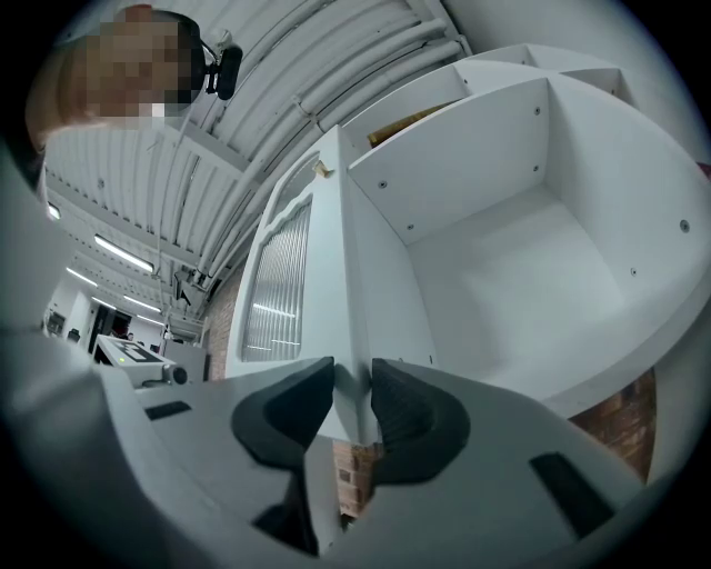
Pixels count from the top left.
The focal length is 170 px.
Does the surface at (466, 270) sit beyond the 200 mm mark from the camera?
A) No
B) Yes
B

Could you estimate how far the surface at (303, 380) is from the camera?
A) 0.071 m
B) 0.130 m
A

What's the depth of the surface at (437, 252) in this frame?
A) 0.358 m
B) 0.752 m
A

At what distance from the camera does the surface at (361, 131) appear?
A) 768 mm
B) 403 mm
B

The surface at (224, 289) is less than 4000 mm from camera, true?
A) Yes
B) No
A

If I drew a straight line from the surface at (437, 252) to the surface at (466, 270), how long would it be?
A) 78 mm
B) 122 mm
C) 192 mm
A

